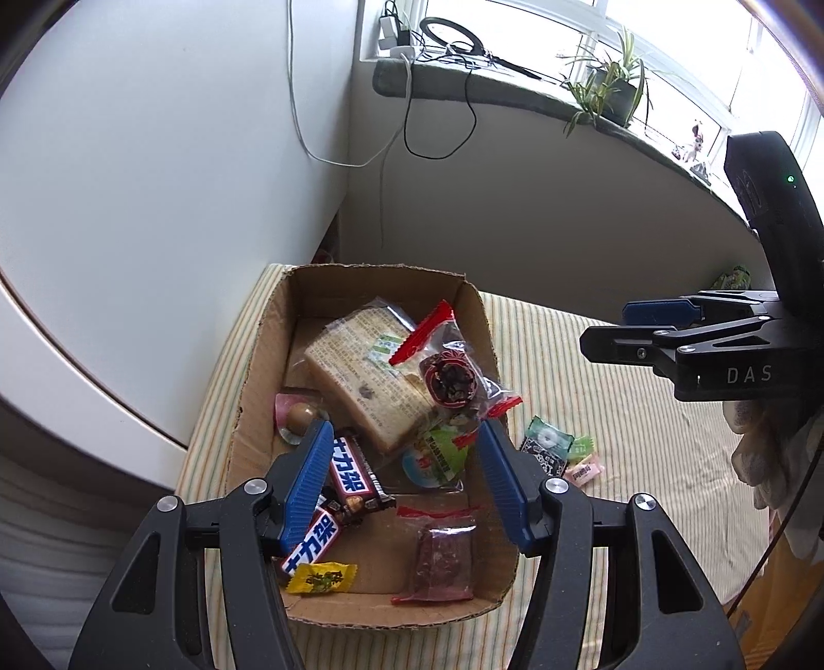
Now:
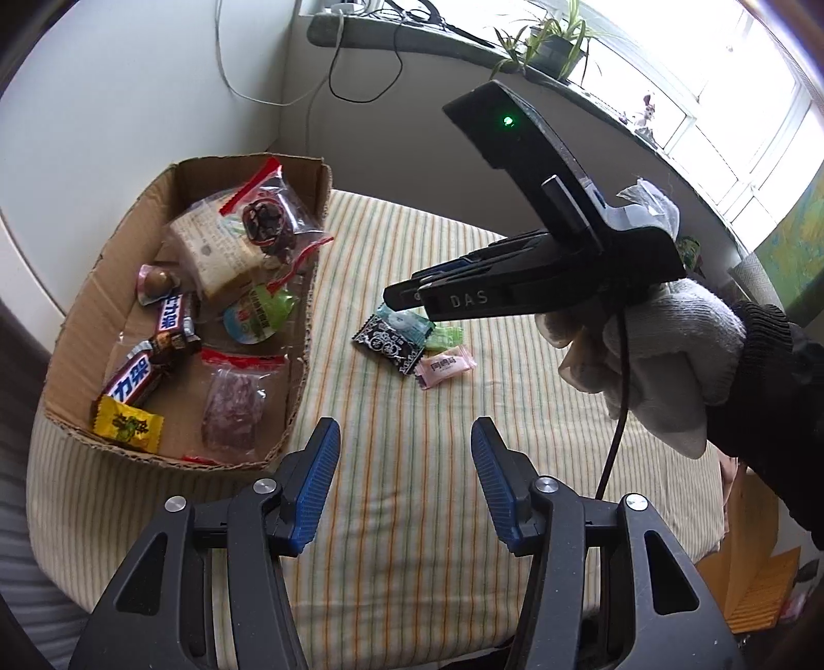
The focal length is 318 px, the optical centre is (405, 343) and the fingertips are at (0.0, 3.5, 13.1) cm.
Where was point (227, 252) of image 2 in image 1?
[397, 399]
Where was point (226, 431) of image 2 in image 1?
[442, 580]
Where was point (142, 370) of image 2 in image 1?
[327, 528]
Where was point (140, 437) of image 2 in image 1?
[336, 586]
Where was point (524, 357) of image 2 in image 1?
[632, 449]
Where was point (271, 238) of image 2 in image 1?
[462, 401]
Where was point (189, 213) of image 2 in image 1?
[327, 340]
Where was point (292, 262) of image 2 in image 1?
[478, 418]
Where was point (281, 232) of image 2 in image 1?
[474, 397]
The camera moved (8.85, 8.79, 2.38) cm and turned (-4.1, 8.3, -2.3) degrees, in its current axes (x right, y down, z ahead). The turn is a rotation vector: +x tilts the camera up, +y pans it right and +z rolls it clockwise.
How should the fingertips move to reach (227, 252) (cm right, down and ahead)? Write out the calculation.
Same point in image 1: (397, 399)
Lens distortion: too large to triangulate
Depth by eye ≈ 19.2 cm
Right of the camera ≈ -12.6 cm
Down from the camera ≈ -6.4 cm
Offset = (right, down, depth) - fingertips = (-12.6, -6.4, 19.2) - (0.0, 3.5, 13.1) = (-12.6, -9.9, 6.1) cm
Between the fingers? no
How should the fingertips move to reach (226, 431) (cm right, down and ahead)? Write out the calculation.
Same point in image 1: (442, 580)
Lens distortion: too large to triangulate
Depth by eye ≈ 14.3 cm
Right of the camera ≈ -9.4 cm
Down from the camera ≈ 4.6 cm
Offset = (right, down, depth) - fingertips = (-9.4, 4.6, 14.3) - (0.0, 3.5, 13.1) = (-9.4, 1.1, 1.2) cm
Between the fingers? no
